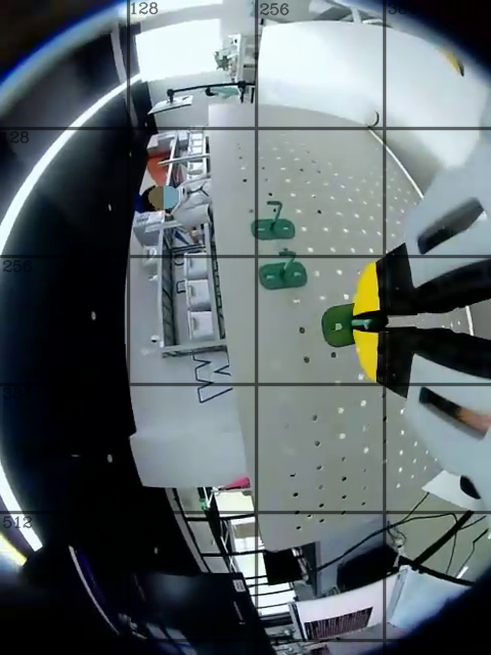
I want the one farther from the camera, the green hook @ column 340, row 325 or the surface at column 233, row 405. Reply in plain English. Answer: My answer is the surface at column 233, row 405.
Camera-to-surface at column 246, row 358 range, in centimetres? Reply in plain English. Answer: The surface at column 246, row 358 sits about 17.5 centimetres away.
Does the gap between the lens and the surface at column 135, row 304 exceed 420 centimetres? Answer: No
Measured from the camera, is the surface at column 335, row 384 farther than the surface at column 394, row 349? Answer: Yes
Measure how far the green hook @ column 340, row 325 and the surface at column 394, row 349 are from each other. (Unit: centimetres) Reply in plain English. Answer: roughly 4.7 centimetres
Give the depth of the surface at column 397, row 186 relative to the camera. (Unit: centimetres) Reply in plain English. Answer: 24.5 centimetres or so.
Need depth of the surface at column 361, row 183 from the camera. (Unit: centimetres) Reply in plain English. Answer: Its depth is about 23.2 centimetres.
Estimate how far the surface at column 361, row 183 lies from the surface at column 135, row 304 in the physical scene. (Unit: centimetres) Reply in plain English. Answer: Best guess: 300.1 centimetres.
